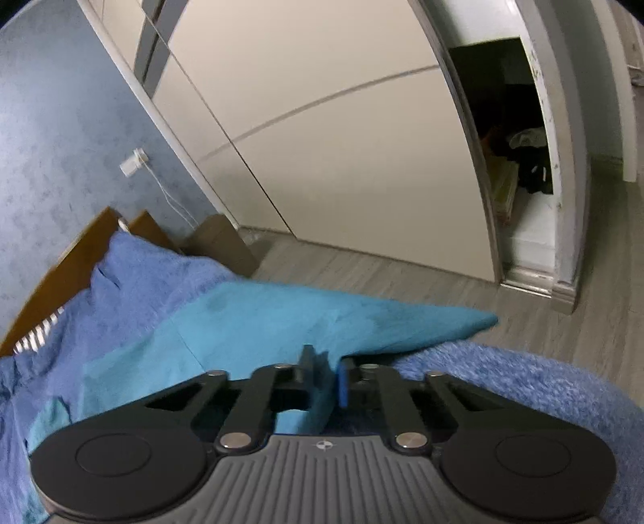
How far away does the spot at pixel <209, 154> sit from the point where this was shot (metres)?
About 1.495 m.
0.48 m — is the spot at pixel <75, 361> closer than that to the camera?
No.
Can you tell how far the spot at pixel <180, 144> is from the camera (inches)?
About 68.3 in.
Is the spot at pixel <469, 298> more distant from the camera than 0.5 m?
Yes.
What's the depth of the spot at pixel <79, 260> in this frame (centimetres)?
About 145.2 cm.
